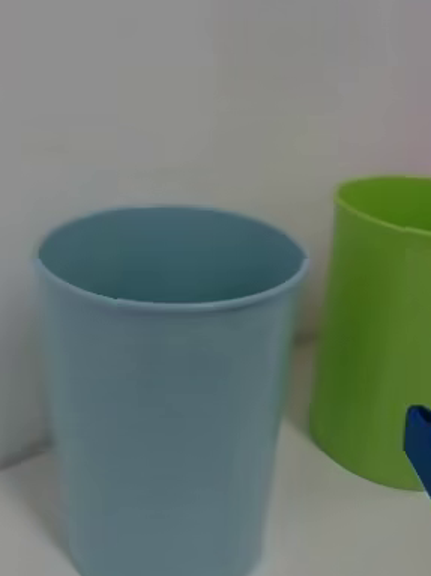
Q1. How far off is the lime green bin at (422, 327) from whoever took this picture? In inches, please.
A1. Approx. 17.1 inches

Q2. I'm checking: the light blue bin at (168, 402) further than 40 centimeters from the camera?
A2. No

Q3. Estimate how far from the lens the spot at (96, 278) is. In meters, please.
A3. Approx. 0.409 meters

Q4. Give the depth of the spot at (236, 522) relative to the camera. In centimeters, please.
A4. Approx. 37.7 centimeters

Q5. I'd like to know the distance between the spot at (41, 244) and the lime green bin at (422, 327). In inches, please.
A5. Approx. 10.8 inches

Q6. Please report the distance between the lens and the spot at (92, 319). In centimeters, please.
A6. Approx. 29.7 centimeters

